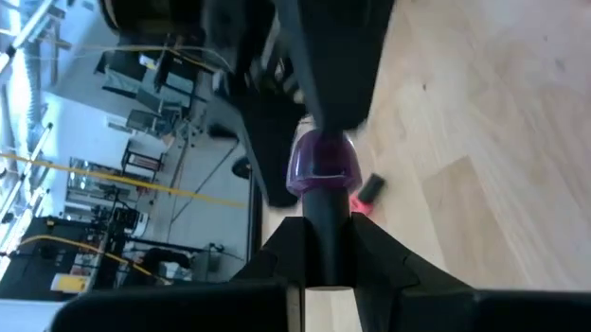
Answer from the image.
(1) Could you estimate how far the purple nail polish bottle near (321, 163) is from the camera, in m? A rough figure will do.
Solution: Depth: 0.1 m.
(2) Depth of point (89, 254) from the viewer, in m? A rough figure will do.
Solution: It's roughly 2.6 m from the lens.
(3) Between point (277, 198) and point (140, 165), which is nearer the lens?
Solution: point (277, 198)
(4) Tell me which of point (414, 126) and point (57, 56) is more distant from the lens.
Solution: Point (57, 56) is further away.
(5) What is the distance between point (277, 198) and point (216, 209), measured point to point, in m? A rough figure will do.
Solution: 3.4 m or so.
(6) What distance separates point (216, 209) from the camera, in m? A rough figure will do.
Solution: 3.4 m, roughly.
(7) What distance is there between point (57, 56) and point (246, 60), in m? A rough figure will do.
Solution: Looks like 5.1 m.
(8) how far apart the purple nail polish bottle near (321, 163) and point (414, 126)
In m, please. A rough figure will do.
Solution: That's roughly 0.2 m.
